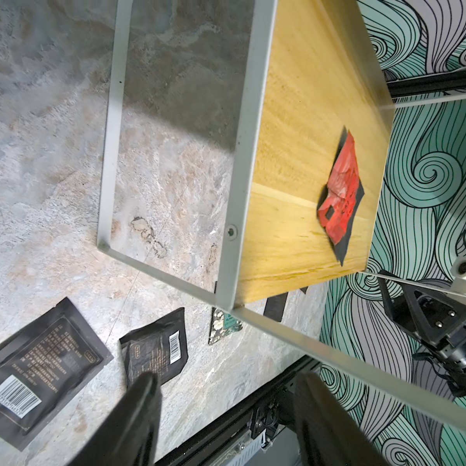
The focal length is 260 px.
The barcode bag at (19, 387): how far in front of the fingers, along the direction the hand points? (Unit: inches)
2.8 inches
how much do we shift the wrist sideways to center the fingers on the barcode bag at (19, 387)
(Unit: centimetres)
16.4 centimetres left
